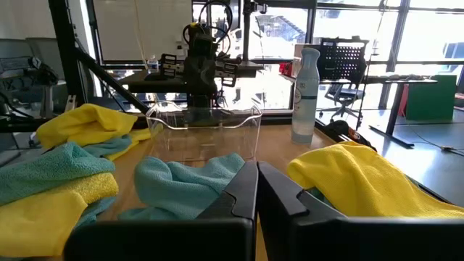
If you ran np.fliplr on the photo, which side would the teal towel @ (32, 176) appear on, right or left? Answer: right
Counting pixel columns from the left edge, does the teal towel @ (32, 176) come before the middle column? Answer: yes
